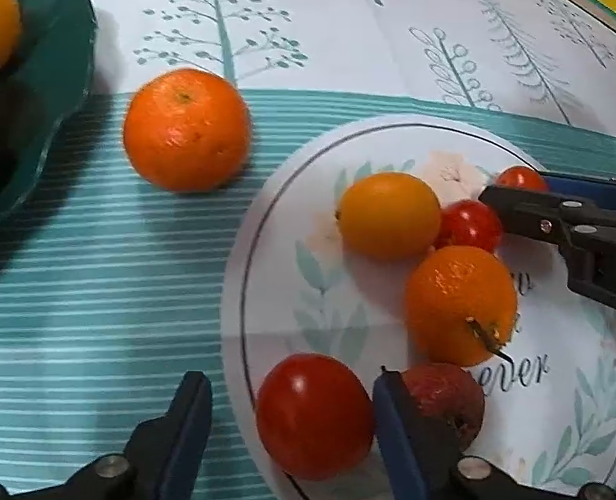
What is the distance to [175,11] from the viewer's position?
0.204m

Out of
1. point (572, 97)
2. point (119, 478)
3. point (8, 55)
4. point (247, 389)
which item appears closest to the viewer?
point (119, 478)

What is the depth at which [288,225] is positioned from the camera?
6.31 inches

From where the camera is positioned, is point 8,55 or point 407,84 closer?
point 8,55

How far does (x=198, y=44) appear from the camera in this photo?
7.65 inches

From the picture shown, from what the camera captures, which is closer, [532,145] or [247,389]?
[247,389]

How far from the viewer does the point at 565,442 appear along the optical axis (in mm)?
145

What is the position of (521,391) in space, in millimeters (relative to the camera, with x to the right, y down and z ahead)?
(84, 54, 151)

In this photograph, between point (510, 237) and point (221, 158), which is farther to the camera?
point (510, 237)

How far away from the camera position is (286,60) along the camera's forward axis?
0.657 feet

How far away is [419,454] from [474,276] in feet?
0.213

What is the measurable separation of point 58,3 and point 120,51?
0.044m

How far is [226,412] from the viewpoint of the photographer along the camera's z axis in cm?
12.7

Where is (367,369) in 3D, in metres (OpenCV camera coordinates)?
(0.020, 0.040, 0.143)

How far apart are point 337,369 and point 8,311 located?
0.364 feet

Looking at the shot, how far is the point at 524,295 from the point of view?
6.71 inches

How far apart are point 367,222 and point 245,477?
0.294 feet

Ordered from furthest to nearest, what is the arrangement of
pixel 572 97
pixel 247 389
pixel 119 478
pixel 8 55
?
pixel 572 97, pixel 8 55, pixel 247 389, pixel 119 478

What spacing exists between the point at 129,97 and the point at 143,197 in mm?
54

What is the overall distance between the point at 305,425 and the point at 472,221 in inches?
3.70

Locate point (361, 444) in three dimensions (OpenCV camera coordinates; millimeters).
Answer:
(15, 51, 108)

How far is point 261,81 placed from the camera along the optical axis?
19.0cm

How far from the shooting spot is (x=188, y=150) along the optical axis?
0.132 meters
